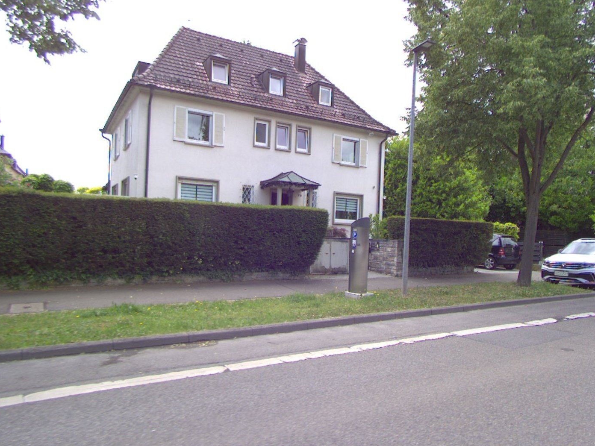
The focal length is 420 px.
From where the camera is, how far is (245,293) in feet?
31.2

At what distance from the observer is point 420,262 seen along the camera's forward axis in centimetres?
1515

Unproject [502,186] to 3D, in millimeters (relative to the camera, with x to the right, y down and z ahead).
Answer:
(13260, -2265, 27785)

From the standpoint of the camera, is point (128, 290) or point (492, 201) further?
point (492, 201)

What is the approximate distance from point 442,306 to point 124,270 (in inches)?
286

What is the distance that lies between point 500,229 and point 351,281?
45.0 feet

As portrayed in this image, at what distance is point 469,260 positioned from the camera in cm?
1643

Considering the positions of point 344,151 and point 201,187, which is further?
point 344,151

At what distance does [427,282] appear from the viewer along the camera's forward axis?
1257 centimetres

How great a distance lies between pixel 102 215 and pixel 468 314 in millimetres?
8033

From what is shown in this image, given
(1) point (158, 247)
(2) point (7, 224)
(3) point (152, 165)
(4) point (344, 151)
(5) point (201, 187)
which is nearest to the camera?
(2) point (7, 224)

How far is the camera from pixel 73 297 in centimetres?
825

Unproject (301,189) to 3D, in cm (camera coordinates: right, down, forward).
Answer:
(18, -157, 2058)

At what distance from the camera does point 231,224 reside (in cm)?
1093

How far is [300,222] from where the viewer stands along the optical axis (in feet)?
39.0

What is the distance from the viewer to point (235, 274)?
11.4 metres

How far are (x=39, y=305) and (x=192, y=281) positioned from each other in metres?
3.80

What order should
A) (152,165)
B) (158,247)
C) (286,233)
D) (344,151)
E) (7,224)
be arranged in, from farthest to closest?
(344,151)
(152,165)
(286,233)
(158,247)
(7,224)

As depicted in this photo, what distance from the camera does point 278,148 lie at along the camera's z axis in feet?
65.4

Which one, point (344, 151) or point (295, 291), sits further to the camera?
point (344, 151)

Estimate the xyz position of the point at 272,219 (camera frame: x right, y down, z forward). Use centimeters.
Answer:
(-68, -8, 1155)

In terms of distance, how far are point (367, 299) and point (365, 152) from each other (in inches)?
572

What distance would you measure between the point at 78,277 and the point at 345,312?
607 cm
